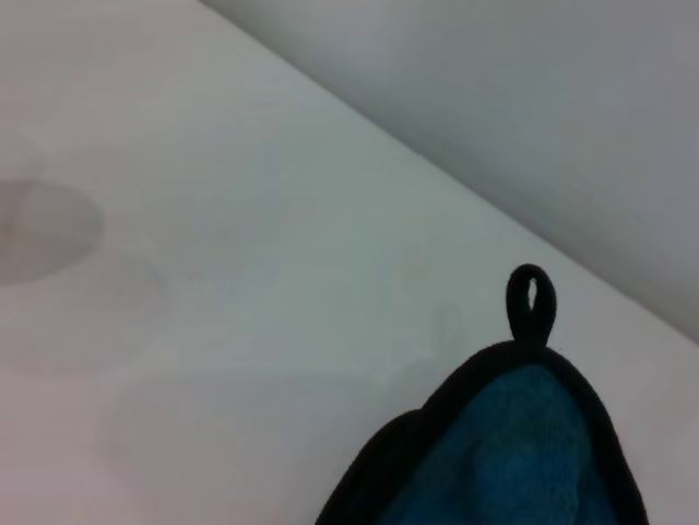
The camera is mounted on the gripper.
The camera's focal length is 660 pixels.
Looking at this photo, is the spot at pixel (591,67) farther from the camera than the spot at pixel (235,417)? Yes
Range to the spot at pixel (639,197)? ~13.9 in
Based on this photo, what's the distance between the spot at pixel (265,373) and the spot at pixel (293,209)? ~4.1 in
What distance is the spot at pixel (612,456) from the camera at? ~11.1 in
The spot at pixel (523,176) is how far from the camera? ~15.6 in
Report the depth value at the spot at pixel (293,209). ~13.3 in
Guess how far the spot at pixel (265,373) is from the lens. ~10.4 in
